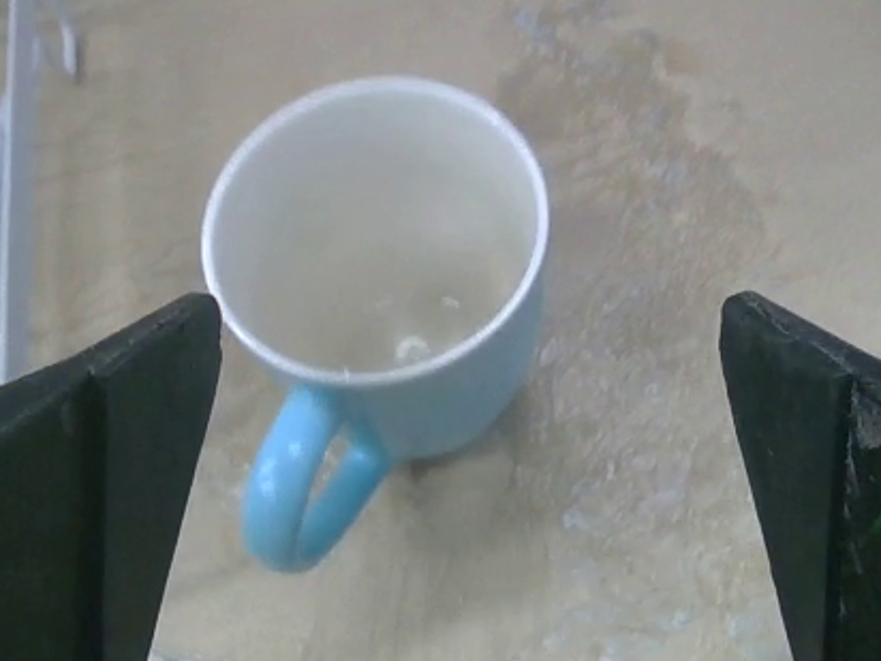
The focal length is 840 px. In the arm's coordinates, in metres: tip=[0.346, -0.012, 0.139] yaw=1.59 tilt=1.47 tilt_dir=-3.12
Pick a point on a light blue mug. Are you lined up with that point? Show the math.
Light blue mug: pixel (373, 234)
Going straight down, the gripper lands at: (509, 507)
Gap right in the image ≈ -0.038 m
Gap up in the image ≈ 0.071 m
Image right, in the arm's axes = (cos(yaw), sin(yaw)) = (cos(1.59), sin(1.59)) = (-0.019, 1.000)
Image up, in the arm's axes = (-sin(yaw), cos(yaw)) = (-1.000, -0.019)
Move = gap right * image right + gap up * image up = -0.038 * (-0.019, 1.000) + 0.071 * (-1.000, -0.019) = (-0.070, -0.039) m
Goal = tip + move = (0.346, -0.012) + (-0.070, -0.039) = (0.276, -0.051) m
Length of the move = sqrt((-0.070)^2 + (-0.039)^2) = 0.080 m
Lined up (within 0.02 m)? 0.080 >= 0.02, so no
